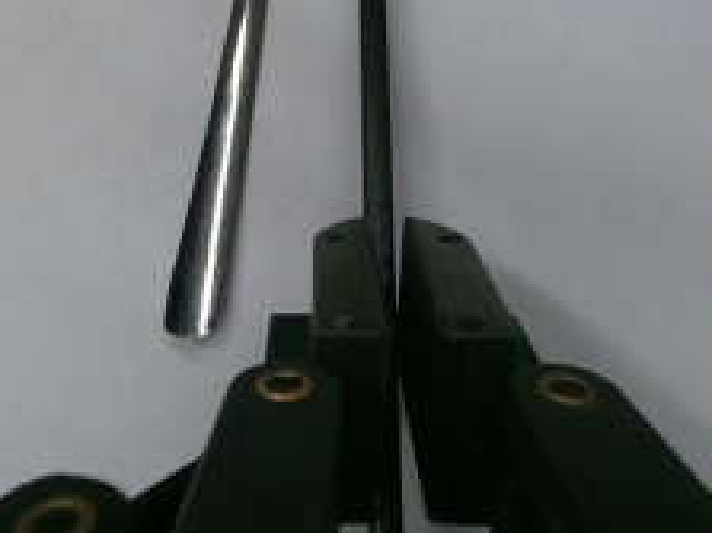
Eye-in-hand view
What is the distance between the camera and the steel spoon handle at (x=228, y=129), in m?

0.134 m

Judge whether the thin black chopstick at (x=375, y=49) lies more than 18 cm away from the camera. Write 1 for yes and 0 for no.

0

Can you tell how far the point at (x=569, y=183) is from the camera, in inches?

5.2 in

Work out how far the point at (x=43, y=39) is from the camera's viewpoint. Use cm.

14.0 cm

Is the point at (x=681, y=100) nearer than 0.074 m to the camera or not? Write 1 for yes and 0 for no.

0

